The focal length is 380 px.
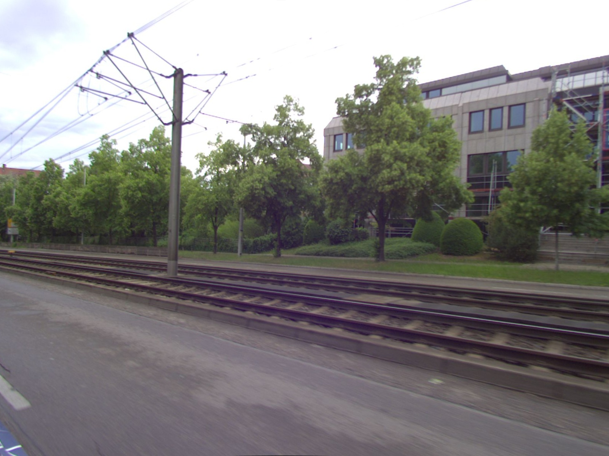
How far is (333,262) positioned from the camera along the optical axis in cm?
2460

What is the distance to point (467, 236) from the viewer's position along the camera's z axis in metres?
24.6

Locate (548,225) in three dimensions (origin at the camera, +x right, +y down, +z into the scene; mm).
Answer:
(10245, -98, 16574)

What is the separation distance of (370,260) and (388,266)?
623 centimetres

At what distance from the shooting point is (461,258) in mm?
24320

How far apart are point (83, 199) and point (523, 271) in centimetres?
4079

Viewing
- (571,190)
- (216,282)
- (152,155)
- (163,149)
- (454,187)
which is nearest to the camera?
(216,282)

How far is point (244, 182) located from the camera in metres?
26.8

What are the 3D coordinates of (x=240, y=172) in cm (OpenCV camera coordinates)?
(-466, -394, 2737)

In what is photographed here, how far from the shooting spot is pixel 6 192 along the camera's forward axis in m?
68.3

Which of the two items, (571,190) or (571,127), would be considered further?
(571,127)

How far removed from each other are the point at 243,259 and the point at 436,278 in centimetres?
1489

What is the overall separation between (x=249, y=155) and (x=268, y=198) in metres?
5.88

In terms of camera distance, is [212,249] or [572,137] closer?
[572,137]

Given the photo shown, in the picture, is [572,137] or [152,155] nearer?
[572,137]

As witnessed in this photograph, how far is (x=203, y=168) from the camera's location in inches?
1212

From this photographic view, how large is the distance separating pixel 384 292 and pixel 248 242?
24601mm

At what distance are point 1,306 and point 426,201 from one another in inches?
758

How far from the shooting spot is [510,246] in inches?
869

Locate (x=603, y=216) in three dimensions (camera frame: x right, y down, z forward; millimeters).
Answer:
(12516, -471, 16625)

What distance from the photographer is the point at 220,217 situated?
32.3m

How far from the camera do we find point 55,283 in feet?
36.7

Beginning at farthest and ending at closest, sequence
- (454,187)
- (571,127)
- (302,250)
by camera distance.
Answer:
(302,250)
(454,187)
(571,127)
